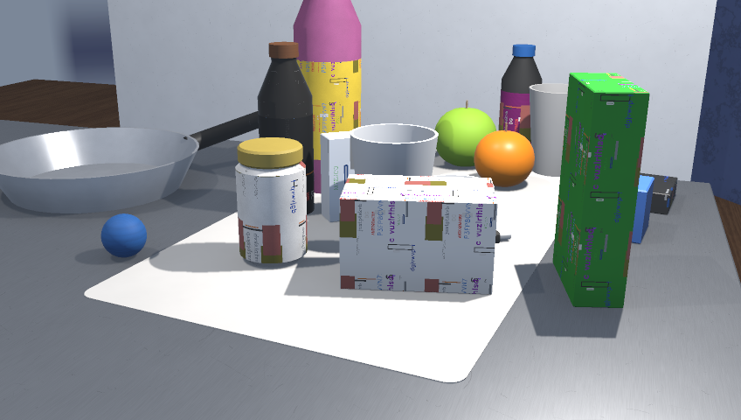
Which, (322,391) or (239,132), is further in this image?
(239,132)

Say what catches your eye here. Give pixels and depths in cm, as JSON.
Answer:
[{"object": "jar", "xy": [272, 201], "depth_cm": 65.6}]

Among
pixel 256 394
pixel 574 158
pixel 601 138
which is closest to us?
pixel 256 394

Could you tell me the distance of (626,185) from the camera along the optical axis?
576mm

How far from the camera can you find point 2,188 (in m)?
0.830

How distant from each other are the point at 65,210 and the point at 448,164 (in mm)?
473

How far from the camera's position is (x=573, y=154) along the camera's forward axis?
0.619m

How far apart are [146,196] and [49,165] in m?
0.197

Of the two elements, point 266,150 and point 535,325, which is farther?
point 266,150

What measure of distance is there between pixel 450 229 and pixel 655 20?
801 mm

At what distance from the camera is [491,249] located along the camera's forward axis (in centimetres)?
61.6

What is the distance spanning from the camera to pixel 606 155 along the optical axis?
570mm

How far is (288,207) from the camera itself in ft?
2.175

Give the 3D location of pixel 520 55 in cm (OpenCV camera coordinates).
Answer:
(19.8, -20.3, 101.4)

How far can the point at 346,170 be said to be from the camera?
781 mm

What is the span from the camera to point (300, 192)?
2.195ft

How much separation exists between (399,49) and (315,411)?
3.289 feet

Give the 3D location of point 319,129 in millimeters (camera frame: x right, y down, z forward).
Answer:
(-57, -91, 862)
